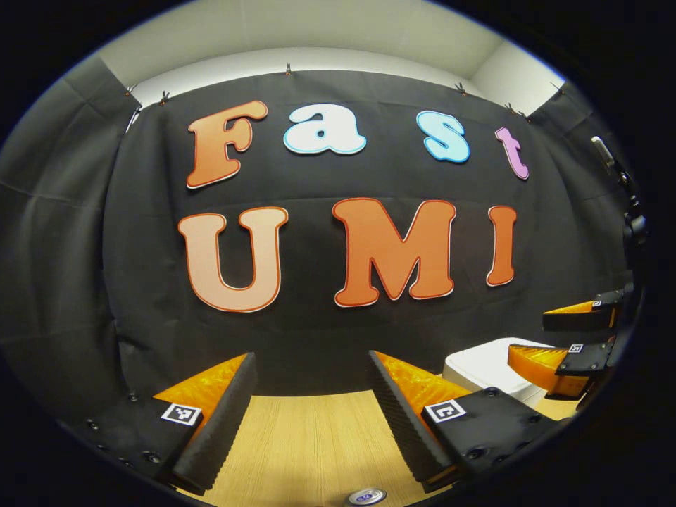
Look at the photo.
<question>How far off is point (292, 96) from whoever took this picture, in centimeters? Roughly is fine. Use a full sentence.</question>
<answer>The distance between the lens and point (292, 96) is 56 cm.</answer>
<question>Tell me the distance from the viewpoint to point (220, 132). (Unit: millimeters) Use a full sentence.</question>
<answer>Point (220, 132) lies at roughly 523 mm from the camera.</answer>
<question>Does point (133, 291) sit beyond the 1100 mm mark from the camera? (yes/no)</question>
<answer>No.</answer>
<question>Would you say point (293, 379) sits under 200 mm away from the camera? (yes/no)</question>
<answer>No.</answer>
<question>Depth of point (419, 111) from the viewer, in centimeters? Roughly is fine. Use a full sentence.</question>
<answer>Relative to the camera, point (419, 111) sits at a depth of 60 cm.</answer>
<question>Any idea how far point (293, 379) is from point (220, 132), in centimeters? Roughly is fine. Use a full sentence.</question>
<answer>The Euclidean distance from point (293, 379) to point (220, 132) measures 88 cm.</answer>
